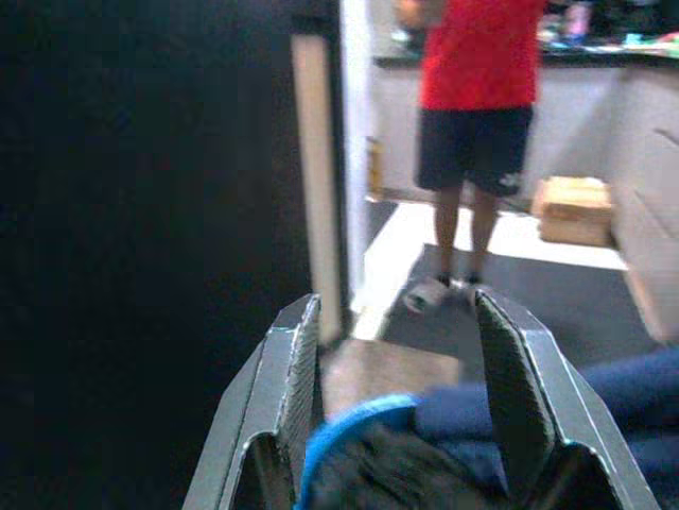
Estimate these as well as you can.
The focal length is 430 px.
depth reading for the point at column 297, row 377:
8 cm.
the point at column 227, row 469 compared to the point at column 341, row 102, nearer:
The point at column 227, row 469.
the point at column 291, row 460 depth (from camera):
7 cm.
far object the point at column 415, row 492 vs the point at column 525, row 323:
The point at column 415, row 492.
